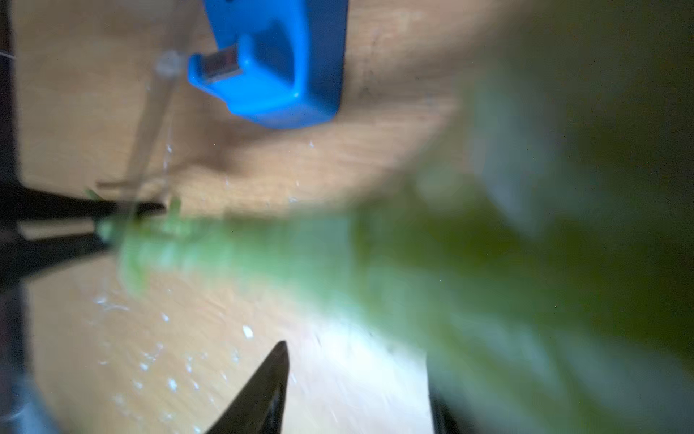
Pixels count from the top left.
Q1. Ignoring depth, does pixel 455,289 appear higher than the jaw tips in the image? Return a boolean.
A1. true

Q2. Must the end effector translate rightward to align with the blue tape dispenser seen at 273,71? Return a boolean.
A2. false

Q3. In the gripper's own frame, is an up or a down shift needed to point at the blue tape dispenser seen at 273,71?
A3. up

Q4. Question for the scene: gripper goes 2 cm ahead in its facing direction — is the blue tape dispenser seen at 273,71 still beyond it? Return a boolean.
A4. true

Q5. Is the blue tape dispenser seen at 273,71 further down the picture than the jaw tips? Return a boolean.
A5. false

